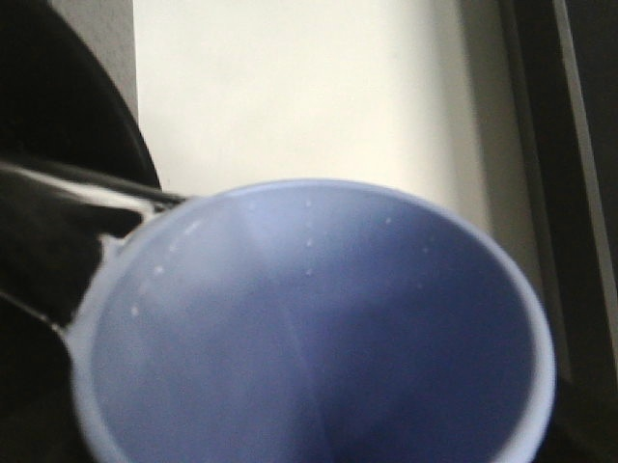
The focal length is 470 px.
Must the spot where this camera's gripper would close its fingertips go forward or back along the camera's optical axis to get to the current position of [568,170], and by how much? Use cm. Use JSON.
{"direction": "forward", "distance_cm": 15.7}

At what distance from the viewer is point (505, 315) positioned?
8.7 centimetres

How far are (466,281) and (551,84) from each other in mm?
231

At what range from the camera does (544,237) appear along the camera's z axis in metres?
0.287

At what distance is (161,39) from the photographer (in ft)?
1.455

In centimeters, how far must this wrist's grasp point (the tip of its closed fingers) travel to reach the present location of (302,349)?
1.6

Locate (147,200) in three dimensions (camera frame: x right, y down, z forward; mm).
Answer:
(-44, -6, 126)

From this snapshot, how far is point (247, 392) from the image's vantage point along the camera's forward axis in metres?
0.119

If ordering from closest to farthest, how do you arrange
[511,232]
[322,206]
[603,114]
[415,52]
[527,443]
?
[527,443] < [322,206] < [603,114] < [511,232] < [415,52]

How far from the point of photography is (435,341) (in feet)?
0.325

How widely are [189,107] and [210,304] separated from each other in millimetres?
354

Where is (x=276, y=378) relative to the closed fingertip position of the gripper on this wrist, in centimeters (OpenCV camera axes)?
(-1.0, 1.0, 0.9)

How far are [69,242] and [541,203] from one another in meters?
0.258

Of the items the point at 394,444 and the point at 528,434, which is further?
the point at 394,444

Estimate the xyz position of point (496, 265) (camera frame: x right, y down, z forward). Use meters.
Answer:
(0.036, 0.009, 0.093)

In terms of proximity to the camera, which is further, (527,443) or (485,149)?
(485,149)

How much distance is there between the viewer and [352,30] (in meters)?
0.396

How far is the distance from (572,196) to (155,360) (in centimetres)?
25.9

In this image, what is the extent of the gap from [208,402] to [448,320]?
0.052 meters

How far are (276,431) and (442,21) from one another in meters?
0.348

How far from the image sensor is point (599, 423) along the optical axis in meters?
0.066

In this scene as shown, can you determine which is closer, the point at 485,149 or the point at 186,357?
the point at 186,357

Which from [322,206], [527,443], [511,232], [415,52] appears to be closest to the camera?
[527,443]

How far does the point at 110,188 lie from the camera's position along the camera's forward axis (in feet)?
0.425

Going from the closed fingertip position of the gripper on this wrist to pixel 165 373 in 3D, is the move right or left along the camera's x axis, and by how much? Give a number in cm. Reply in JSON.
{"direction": "left", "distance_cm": 2.7}

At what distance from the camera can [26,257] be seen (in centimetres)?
13.2

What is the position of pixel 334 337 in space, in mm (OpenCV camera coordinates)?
(6, 33, 135)
